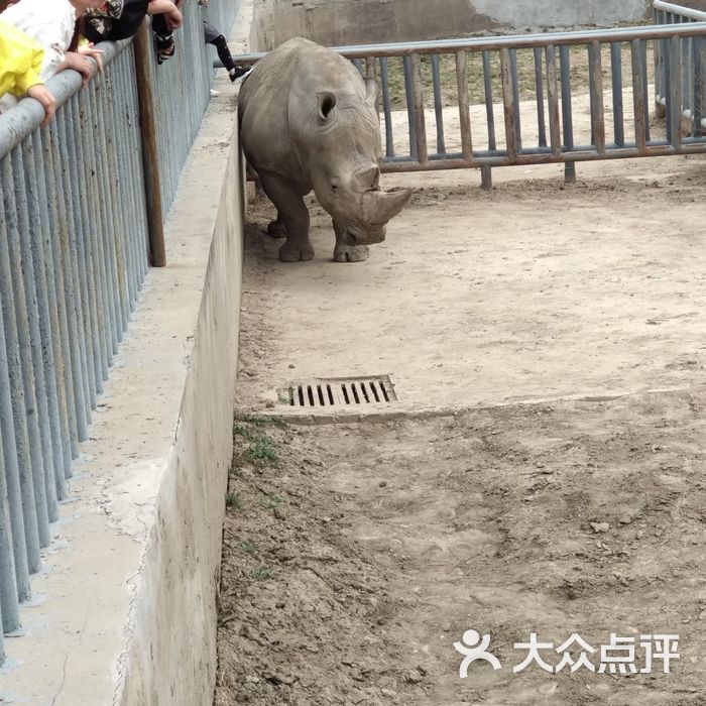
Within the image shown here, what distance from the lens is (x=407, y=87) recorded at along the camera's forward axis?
10555 mm

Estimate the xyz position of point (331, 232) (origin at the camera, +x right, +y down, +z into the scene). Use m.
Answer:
(-0.16, -0.89, 9.84)

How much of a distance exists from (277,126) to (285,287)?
108 cm

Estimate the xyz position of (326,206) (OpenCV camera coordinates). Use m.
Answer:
(-0.17, -0.93, 8.44)

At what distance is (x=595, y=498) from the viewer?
492 cm

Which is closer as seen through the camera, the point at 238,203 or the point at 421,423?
the point at 421,423

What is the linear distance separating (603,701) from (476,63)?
15431 mm

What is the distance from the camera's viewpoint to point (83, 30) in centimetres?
443

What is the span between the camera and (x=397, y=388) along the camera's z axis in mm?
6344

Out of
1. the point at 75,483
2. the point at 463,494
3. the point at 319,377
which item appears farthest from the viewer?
the point at 319,377

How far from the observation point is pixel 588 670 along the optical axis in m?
3.82

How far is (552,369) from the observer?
6.41m

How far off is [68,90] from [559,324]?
14.2ft

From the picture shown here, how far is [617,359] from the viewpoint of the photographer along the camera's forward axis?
6477 mm

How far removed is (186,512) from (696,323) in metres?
4.29

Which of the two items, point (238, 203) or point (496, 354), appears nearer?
point (496, 354)

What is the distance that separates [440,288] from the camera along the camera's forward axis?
8.16 metres

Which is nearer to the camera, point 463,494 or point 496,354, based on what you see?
point 463,494

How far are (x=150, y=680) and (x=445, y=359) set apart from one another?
173 inches

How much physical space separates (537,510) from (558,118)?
20.4 ft

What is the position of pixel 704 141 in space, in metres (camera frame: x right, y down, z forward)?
(2.85, -1.71, 10.84)

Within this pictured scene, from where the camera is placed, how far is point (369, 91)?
885 centimetres

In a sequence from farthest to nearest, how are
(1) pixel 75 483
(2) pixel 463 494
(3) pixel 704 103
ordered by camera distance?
(3) pixel 704 103 → (2) pixel 463 494 → (1) pixel 75 483
